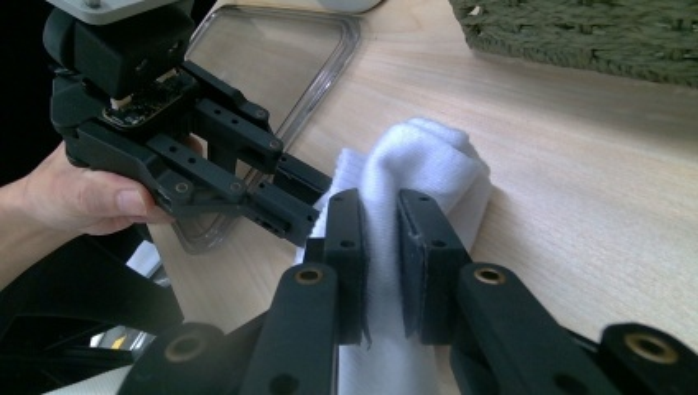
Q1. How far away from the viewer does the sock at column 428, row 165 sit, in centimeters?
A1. About 10.2 cm

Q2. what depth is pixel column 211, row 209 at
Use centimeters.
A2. About 16.1 cm

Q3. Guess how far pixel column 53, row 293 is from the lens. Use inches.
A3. About 15.0 in

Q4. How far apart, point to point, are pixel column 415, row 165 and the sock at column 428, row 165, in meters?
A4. About 0.004 m

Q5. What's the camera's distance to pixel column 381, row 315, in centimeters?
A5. About 8.6 cm

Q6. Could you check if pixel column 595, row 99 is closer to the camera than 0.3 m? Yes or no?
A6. Yes

